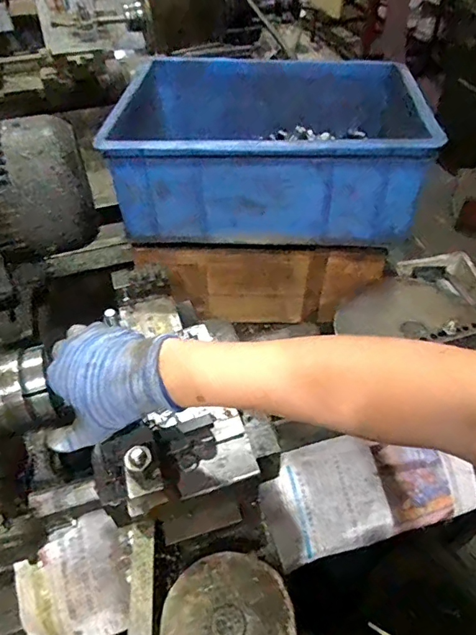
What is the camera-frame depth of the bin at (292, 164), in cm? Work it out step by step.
Opposite edges: (94, 141), (447, 141)
True size across the line of sight ~ 49.9 cm
Apparent size = 447 - 94 = 353 px
Focal length ~ 480 px
Distance from the camera = focal length * true size / apparent size = 480 * 49.9 / 353 = 67.9 cm
